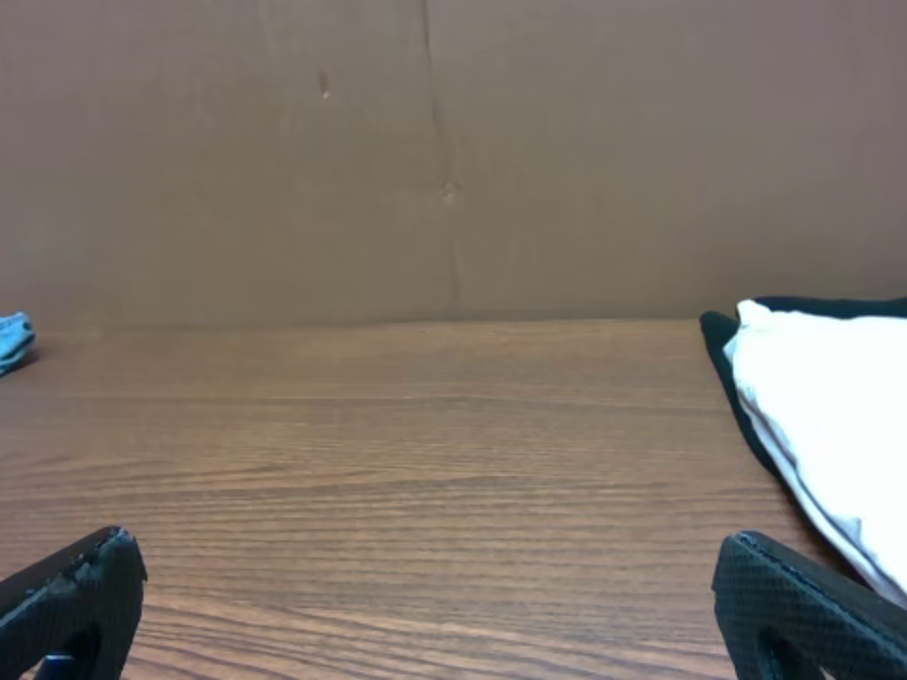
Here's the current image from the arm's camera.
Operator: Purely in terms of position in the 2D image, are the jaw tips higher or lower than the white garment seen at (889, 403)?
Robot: lower
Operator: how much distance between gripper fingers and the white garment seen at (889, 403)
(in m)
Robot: 0.404 meters
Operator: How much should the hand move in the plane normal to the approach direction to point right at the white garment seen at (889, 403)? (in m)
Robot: 0.286 meters right, then 0.123 meters down
